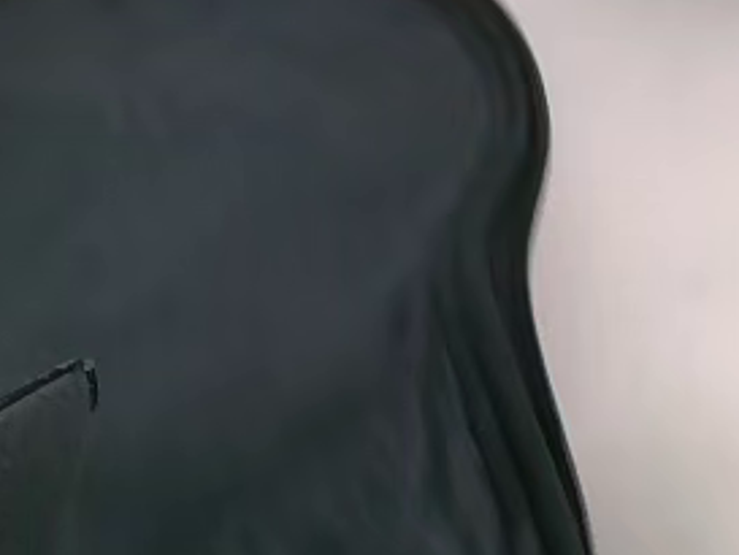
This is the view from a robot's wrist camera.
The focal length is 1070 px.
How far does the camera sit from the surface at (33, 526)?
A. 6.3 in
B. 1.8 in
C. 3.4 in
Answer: C. 3.4 in
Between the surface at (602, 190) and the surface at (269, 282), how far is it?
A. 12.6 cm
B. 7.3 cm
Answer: B. 7.3 cm
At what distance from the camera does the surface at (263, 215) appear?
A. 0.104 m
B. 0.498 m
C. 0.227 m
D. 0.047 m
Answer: C. 0.227 m
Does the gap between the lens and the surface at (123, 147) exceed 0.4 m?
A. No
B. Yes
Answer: A. No
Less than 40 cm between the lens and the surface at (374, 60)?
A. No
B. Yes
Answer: B. Yes
